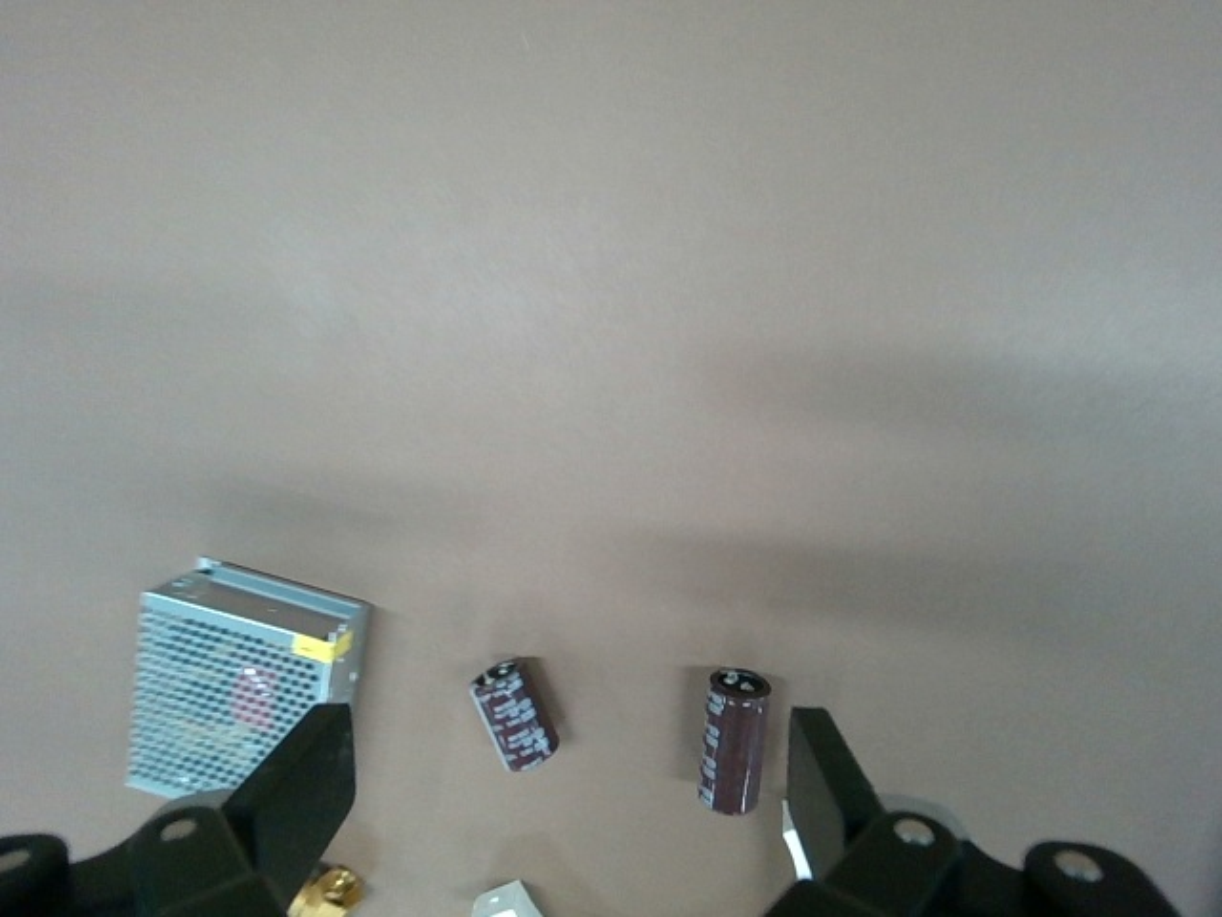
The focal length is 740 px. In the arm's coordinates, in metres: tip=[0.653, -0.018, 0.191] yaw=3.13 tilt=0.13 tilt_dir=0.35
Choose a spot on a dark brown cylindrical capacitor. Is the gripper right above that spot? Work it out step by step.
Dark brown cylindrical capacitor: pixel (736, 711)
Spot straight below the gripper: (647, 539)
Offset right in the image ≈ 0.042 m
Offset up in the image ≈ -0.076 m
Image right, in the arm's axes = (cos(yaw), sin(yaw)) = (cos(3.13), sin(3.13)) = (-1.000, 0.012)
Image up, in the arm's axes = (-sin(yaw), cos(yaw)) = (-0.012, -1.000)
Move = offset right × image right + offset up × image up = 0.042 × (-1.000, 0.012) + (-0.076) × (-0.012, -1.000) = (-0.041, 0.077) m
Goal = tip + move = (0.653, -0.018) + (-0.041, 0.077) = (0.612, 0.059) m
Length of the move = √((-0.041)² + 0.077²) = 0.087 m
Lined up (within 0.02 m)? 0.087 ≥ 0.02, so no
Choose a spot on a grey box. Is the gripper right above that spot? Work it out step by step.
Grey box: pixel (243, 648)
Spot straight below the gripper: (647, 539)
Offset right in the image ≈ -0.195 m
Offset up in the image ≈ -0.050 m
Image right, in the arm's axes = (cos(yaw), sin(yaw)) = (cos(3.13), sin(3.13)) = (-1.000, 0.012)
Image up, in the arm's axes = (-sin(yaw), cos(yaw)) = (-0.012, -1.000)
Move = offset right × image right + offset up × image up = -0.195 × (-1.000, 0.012) + (-0.050) × (-0.012, -1.000) = (0.196, 0.048) m
Goal = tip + move = (0.653, -0.018) + (0.196, 0.048) = (0.849, 0.030) m
Length of the move = √(0.196² + 0.048²) = 0.202 m
Lined up (within 0.02 m)? 0.202 ≥ 0.02, so no
